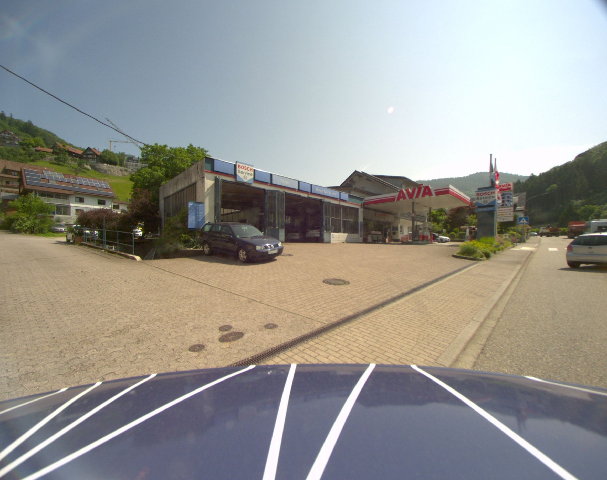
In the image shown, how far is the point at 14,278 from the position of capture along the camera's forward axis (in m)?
6.10

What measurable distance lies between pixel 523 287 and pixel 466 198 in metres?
19.2

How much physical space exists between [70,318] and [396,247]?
1570 cm

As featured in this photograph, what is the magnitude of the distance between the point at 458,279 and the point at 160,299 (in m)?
8.71

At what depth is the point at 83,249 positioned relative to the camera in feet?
43.1

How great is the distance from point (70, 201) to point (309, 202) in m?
58.3

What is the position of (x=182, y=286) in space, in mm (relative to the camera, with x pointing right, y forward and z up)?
(-3254, 6084, -1231)

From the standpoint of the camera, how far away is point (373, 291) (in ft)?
19.6

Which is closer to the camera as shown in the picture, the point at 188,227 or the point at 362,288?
the point at 362,288

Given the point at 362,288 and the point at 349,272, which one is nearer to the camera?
the point at 362,288

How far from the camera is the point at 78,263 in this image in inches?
336

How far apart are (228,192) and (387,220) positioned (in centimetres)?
2075

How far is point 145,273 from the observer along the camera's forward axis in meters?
7.33

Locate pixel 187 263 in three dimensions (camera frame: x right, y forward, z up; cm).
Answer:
(-464, 912, -94)

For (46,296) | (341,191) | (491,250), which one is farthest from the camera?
(341,191)

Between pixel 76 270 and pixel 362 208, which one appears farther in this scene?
pixel 362 208

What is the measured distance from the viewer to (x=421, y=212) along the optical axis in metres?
38.5

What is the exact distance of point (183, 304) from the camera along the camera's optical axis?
4.76m

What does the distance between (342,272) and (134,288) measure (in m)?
6.06

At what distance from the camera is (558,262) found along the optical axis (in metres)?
11.7

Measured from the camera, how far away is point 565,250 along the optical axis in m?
10.1

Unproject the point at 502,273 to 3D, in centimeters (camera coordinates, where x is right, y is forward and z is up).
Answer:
(747, 905, -127)

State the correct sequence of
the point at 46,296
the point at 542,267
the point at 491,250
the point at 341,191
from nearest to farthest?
1. the point at 46,296
2. the point at 542,267
3. the point at 491,250
4. the point at 341,191
